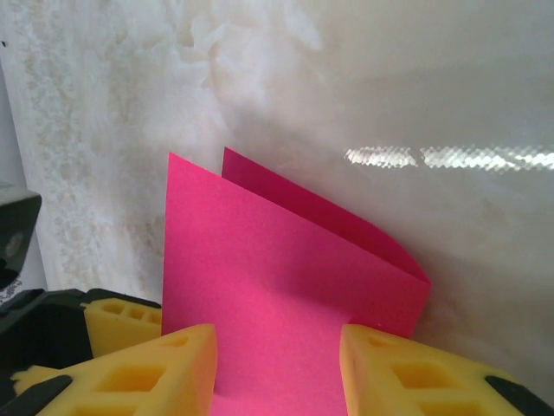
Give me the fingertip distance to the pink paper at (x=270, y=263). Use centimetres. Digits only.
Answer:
2.1
